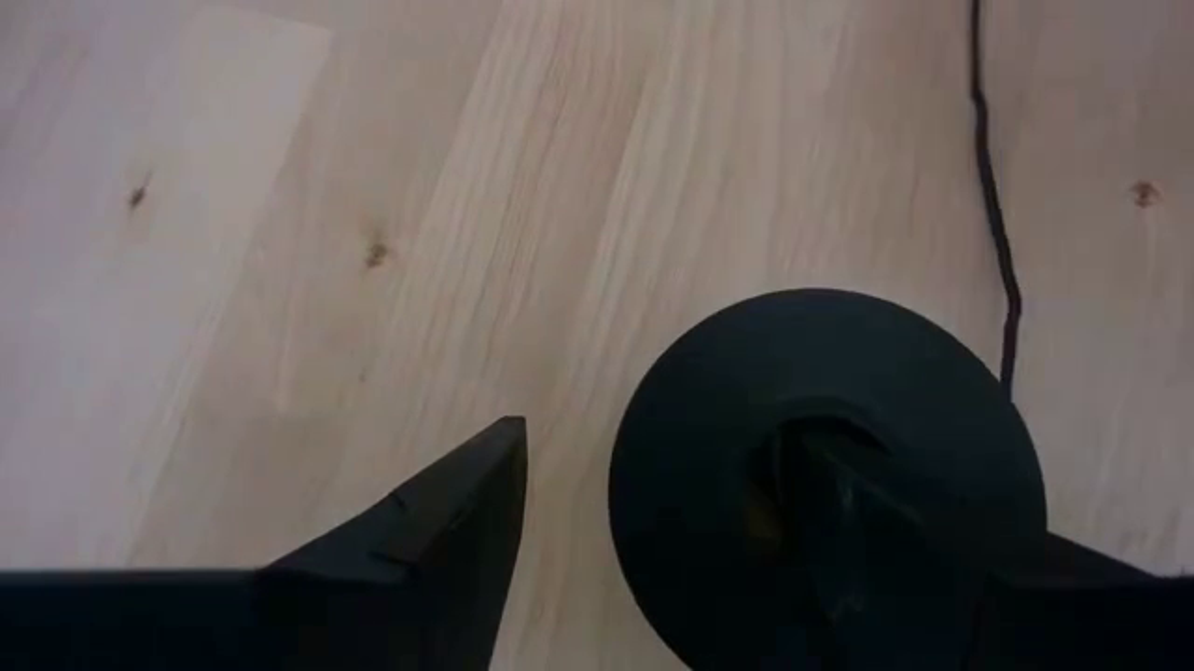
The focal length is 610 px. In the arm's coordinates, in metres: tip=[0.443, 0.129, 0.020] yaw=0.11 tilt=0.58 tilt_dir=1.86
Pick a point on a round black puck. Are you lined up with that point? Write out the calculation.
Round black puck: at (803, 355)
Spot straight below the gripper: (657, 445)
Error right in the image ~ 0.025 m
Error up in the image ~ 0.014 m
Image right, in the arm's axes = (cos(yaw), sin(yaw)) = (cos(0.11), sin(0.11)) = (0.994, 0.110)
Image up, in the arm's axes = (-sin(yaw), cos(yaw)) = (-0.110, 0.994)
Move = error right * image right + error up * image up = 0.025 * (0.994, 0.110) + 0.014 * (-0.110, 0.994) = (0.023, 0.017) m
Goal = tip + move = (0.443, 0.129) + (0.023, 0.017) = (0.466, 0.146) m
Distance to move = sqrt(0.023**2 + 0.017**2) = 0.029 m
Lined up (within 0.02 m)? 0.029 >= 0.02, so no
